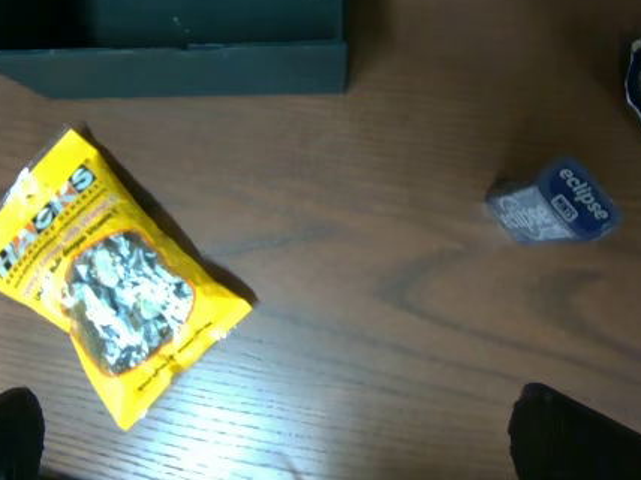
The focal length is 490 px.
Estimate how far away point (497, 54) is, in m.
0.30
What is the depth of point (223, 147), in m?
0.32
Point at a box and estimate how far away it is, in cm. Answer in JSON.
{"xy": [86, 36], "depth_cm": 32.7}
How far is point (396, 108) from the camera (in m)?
0.31
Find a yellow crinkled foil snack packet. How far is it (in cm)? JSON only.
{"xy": [72, 251], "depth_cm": 29.6}
